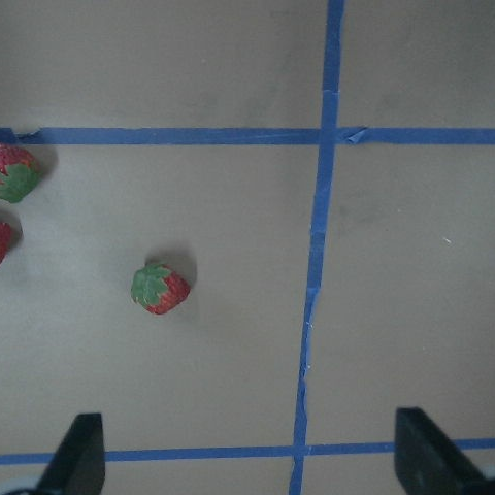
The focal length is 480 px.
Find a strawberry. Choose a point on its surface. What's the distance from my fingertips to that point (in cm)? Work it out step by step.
Where the fingertips would meet: at (246, 421), depth ≈ 16.0 cm
Strawberry: at (159, 289), depth ≈ 28.6 cm
Forward = object depth − fingertip depth = 28.6 − 16.0 = 12.6 cm
Right of the fingertips ≈ -4.2 cm
Down from the fingertips ≈ -3.4 cm
Total distance = √(forward² + right² + down²) = √(12.6² + (-4.2)² + (-3.4)²) = 13.7 cm
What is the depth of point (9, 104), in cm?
27.5
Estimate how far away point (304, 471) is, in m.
0.38
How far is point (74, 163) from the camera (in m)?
0.29
